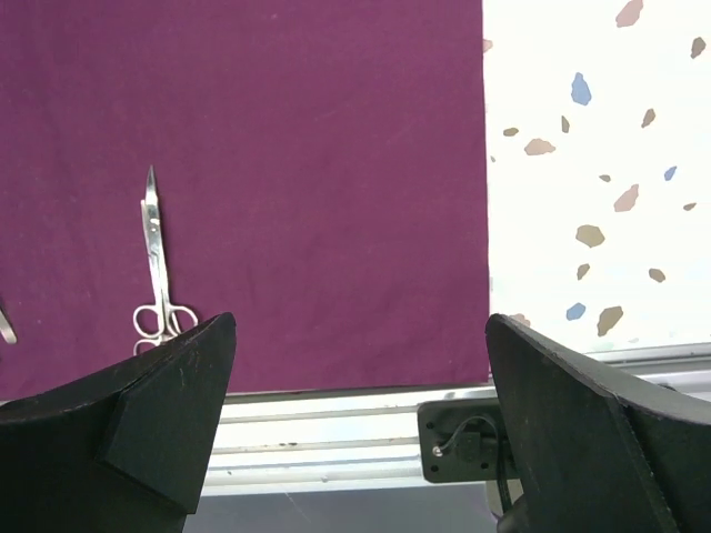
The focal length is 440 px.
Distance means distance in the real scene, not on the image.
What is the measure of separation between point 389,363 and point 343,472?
11.0 centimetres

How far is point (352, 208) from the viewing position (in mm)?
319

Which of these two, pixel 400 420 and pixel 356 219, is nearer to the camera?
pixel 356 219

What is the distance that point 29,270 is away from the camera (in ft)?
1.155

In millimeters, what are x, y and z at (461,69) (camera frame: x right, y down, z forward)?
(65, -136, 290)

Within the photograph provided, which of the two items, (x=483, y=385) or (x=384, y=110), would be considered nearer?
(x=384, y=110)

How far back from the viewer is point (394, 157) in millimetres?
307

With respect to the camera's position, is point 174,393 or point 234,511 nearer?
point 174,393

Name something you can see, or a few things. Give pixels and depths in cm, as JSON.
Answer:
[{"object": "arm mounts", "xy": [467, 439], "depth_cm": 34.9}]

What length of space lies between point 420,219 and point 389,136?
6.2 centimetres

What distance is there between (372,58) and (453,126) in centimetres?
7.1

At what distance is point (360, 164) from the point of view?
311 millimetres

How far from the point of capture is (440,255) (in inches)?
12.66

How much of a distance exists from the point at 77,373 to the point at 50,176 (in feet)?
0.546

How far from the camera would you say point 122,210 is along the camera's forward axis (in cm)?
33.3

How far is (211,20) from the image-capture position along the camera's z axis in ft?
0.967

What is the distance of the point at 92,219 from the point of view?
1.105 ft

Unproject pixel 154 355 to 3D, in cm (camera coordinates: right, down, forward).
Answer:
(-4.9, 1.9, 10.2)
